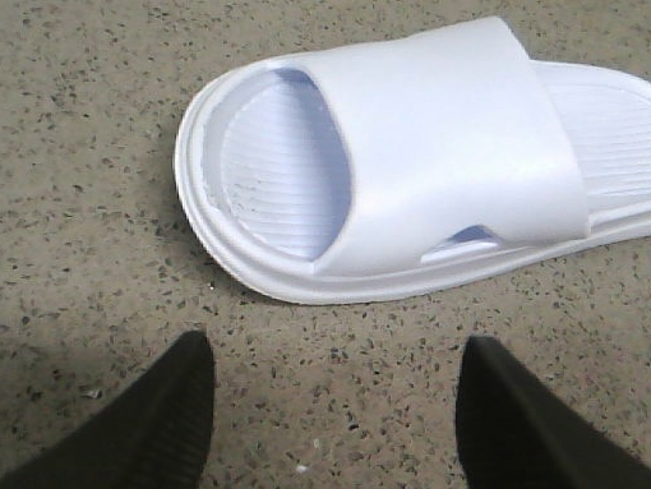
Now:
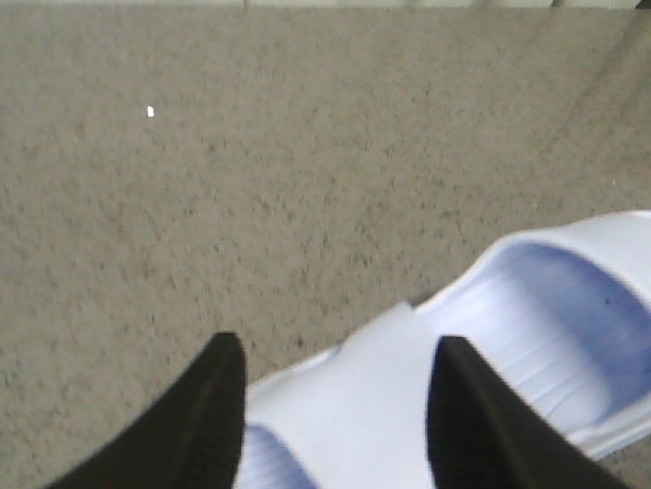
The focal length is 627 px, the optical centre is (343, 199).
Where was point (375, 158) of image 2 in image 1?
out of view
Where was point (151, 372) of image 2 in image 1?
[307, 36]
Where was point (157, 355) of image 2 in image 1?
[316, 26]
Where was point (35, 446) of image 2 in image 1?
[193, 47]
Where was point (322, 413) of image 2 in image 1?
[474, 88]
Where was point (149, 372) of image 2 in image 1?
[306, 36]
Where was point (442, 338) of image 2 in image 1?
on the gripper
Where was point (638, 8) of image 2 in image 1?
out of view
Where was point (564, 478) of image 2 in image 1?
on the gripper
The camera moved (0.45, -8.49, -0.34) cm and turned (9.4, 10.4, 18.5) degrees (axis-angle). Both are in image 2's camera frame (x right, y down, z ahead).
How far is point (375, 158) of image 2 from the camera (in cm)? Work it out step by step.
Same point in image 1: out of view, so can't triangulate
Depth by eye ≈ 43.3 cm
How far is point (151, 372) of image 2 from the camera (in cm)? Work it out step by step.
Same point in image 1: (307, 36)
Lens distortion: small
With the camera's turn undone = (307, 36) rotated by (-9.4, -10.4, -18.5) degrees = (160, 175)
Disparity in y = 175 - 372 = -197 px
Pixels from centre = 175 - 199 = -24 px
Depth = (focal length · move down - pixels from centre · move ahead) / disparity = (627 · (-8.49) - (-24) · (-0.34)) / (-197) = (-5323.23 - 8.16) / (-197) = -5331.39 / (-197) = 27.1 cm
